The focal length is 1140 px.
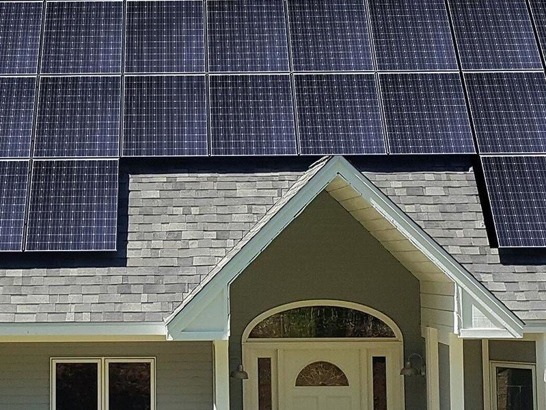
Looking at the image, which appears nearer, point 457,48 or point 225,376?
point 225,376

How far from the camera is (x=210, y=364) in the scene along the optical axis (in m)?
13.6

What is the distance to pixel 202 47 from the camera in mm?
15459

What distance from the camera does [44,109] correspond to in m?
14.5

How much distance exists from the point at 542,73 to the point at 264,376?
17.9ft

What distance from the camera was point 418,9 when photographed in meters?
16.4

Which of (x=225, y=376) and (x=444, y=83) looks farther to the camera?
(x=444, y=83)

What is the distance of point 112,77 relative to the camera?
15.0 m

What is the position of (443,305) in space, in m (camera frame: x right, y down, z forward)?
(1.94, 1.15, 13.26)

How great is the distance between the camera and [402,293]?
47.7 feet

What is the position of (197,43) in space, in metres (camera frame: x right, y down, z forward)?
(-1.02, -2.20, 15.51)

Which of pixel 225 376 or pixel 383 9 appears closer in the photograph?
pixel 225 376

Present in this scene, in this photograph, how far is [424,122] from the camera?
48.7 feet

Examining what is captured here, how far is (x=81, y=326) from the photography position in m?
12.3

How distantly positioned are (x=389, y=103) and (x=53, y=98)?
4.37 metres

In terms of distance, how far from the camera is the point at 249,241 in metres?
12.0

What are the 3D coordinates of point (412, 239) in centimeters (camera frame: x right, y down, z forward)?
(149, 37, 1242)

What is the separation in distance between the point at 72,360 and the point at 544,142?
6.45 m

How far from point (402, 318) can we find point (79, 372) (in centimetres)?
411

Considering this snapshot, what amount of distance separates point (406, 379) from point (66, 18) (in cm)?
674

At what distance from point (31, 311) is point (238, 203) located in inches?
116
